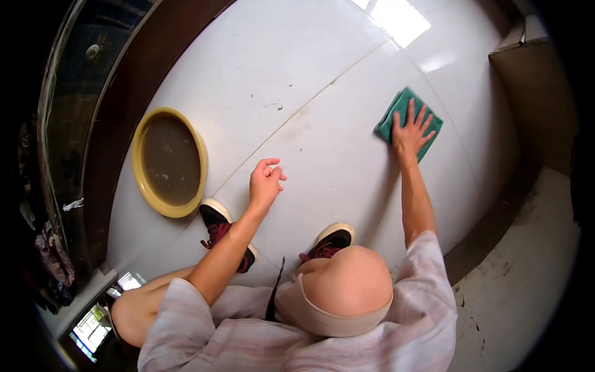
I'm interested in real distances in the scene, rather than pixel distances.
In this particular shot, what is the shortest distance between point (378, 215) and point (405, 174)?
0.600 ft

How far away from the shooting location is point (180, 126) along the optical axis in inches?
18.03

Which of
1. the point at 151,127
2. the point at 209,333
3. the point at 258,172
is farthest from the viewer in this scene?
the point at 151,127

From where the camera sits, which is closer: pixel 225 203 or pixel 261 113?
pixel 261 113

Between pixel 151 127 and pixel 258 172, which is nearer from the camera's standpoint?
pixel 258 172

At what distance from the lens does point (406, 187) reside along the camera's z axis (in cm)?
41.3

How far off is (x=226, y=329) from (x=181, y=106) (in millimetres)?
649

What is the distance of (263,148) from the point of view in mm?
538

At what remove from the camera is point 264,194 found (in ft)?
1.29

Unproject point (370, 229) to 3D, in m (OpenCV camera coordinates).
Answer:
(0.238, 0.161, 0.567)

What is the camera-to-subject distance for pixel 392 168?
51.6 centimetres

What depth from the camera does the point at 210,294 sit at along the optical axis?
28.6 cm

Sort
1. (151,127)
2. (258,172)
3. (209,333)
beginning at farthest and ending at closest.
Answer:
(151,127)
(258,172)
(209,333)

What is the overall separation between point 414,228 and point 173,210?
67.8 cm

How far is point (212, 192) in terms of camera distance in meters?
0.59

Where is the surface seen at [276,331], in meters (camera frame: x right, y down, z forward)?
(-0.032, 0.237, 0.226)

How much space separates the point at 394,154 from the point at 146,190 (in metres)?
0.82

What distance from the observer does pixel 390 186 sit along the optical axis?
0.53m

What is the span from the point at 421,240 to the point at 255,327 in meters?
0.35

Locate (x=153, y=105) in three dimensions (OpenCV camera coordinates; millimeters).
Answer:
(-541, -277, 528)

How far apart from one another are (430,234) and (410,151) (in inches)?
9.15

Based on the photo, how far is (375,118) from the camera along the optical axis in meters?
0.47

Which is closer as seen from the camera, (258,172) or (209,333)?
(209,333)
